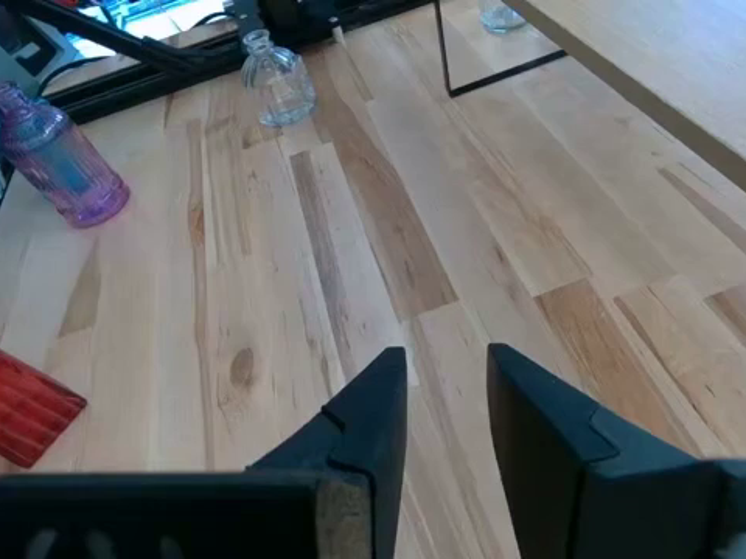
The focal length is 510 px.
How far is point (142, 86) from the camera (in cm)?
62.2
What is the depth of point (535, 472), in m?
0.077
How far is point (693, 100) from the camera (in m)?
0.200
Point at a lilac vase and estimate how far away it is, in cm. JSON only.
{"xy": [42, 142], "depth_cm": 42.5}
